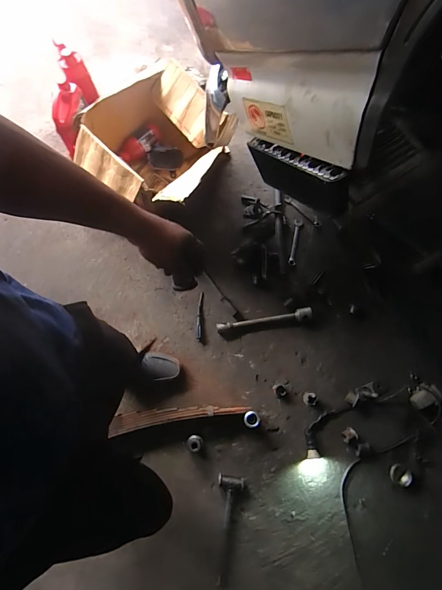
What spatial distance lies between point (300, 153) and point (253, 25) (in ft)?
1.94

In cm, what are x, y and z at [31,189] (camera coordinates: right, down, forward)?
(-22.1, -12.2, 38.2)

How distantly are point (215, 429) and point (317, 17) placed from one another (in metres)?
1.42

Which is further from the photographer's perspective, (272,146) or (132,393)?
(132,393)

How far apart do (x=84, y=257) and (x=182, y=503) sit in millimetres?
1092

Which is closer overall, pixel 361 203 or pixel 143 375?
pixel 143 375

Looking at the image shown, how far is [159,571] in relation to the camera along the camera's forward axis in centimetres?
122.5

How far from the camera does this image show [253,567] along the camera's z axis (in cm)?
123.6

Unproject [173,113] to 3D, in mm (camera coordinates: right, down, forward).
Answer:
(-198, -763, 1371)

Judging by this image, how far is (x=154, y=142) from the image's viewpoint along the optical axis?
4.977 feet

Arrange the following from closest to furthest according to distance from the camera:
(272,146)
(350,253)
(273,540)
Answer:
(272,146)
(273,540)
(350,253)

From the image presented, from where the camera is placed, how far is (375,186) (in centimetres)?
160.6

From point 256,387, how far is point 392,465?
1.960ft

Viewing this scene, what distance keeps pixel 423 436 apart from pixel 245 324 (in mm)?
859

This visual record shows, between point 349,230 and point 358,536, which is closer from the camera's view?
point 358,536

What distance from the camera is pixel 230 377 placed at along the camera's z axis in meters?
1.37

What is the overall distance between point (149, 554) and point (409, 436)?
109.1cm

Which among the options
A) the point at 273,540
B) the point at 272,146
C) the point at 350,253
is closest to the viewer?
the point at 272,146

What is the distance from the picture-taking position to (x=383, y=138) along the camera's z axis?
1.64 m

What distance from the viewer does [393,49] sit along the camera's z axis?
0.43 m

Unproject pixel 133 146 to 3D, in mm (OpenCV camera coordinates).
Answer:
(-402, -681, 1498)

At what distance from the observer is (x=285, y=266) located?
4.765 ft

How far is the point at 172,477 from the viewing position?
1288 mm
